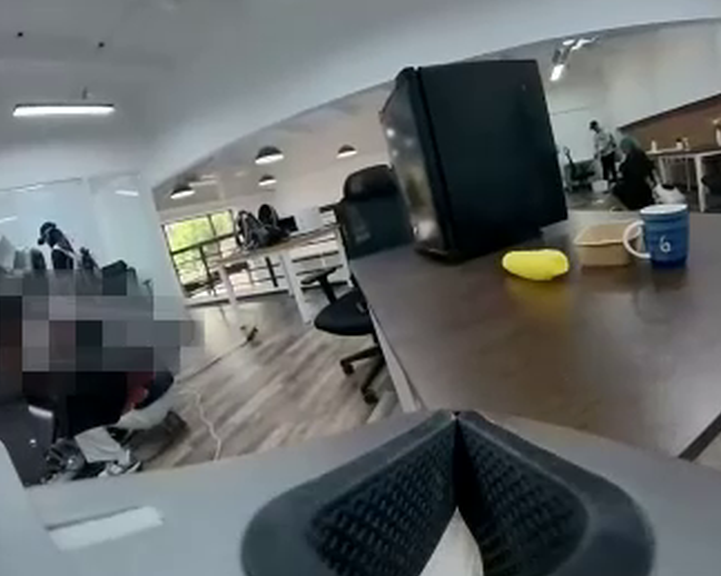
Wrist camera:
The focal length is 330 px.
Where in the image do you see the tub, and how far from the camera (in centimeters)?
(608,245), 48 cm
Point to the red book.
I can't see the red book here.
